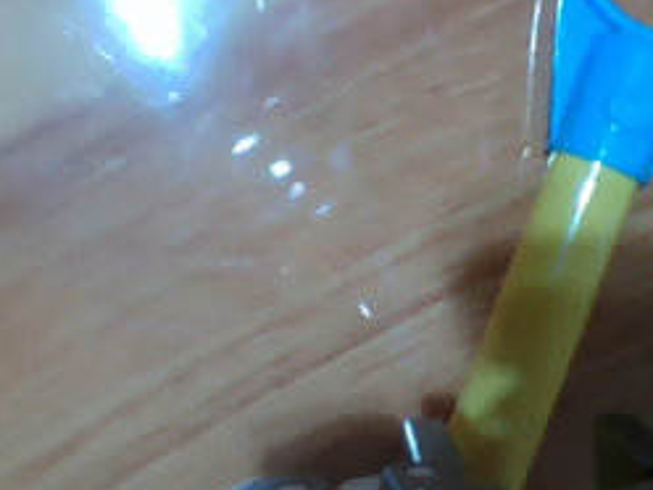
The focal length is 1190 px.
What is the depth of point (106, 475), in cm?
27.1
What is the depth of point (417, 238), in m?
0.27
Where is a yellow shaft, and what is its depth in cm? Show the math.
Position in the image: (564, 248)
Endpoints: (493, 306), (577, 338)
Apparent size = sqrt((577 - 493)^2 + (338 - 306)^2) = 90 px
Real size ≈ 1.9 cm
Distance = focal length * real size / apparent size = 1190 * 1.9 / 90 = 25.1 cm
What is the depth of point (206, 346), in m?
0.27
